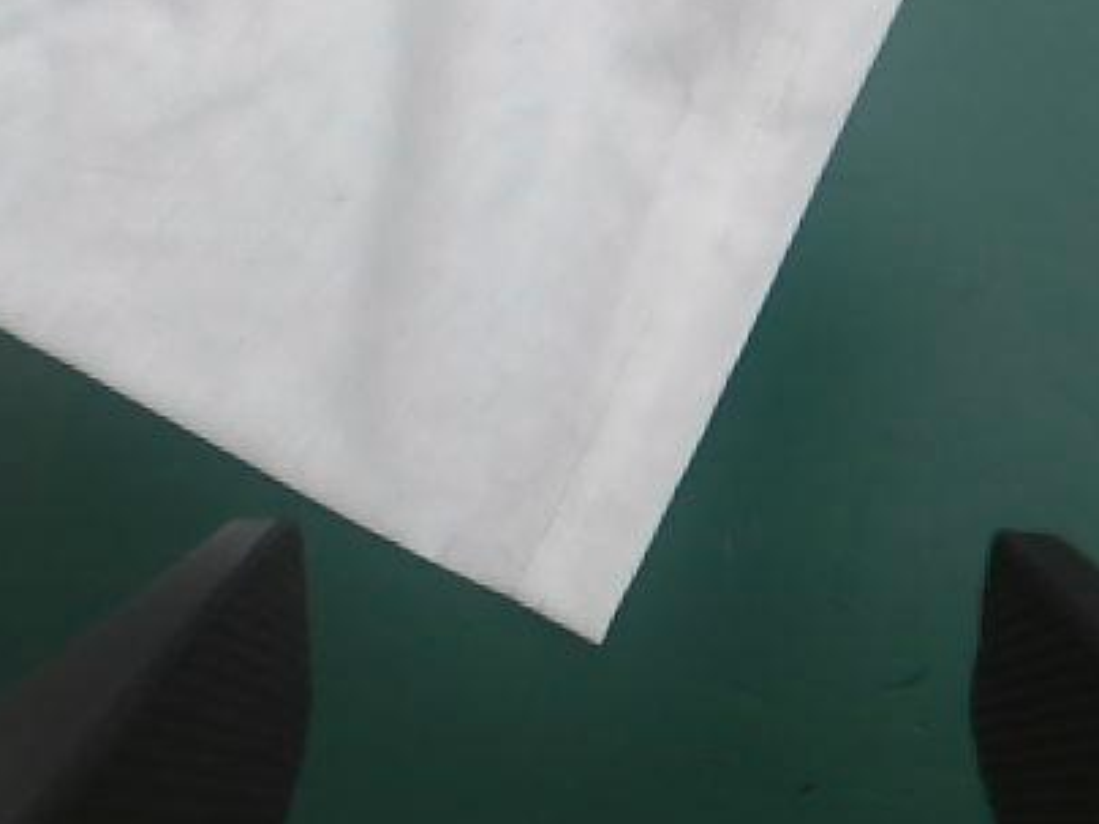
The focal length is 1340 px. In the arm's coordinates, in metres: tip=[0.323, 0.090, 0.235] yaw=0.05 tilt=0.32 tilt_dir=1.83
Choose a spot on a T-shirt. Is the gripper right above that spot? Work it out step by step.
T-shirt: at (390, 88)
Spot straight below the gripper: (684, 393)
Gap right in the picture ≈ -0.061 m
Gap up in the picture ≈ 0.060 m
Picture right, in the arm's axes = (cos(yaw), sin(yaw)) = (cos(0.05), sin(0.05)) = (0.999, 0.050)
Picture up, in the arm's axes = (-sin(yaw), cos(yaw)) = (-0.050, 0.999)
Move = gap right * picture right + gap up * picture up = -0.061 * (0.999, 0.050) + 0.060 * (-0.050, 0.999) = (-0.064, 0.057) m
Target = tip + move = (0.323, 0.090) + (-0.064, 0.057) = (0.259, 0.147) m
Length of the move = sqrt((-0.064)^2 + 0.057^2) = 0.086 m
Lined up (within 0.02 m)? 0.086 >= 0.02, so no
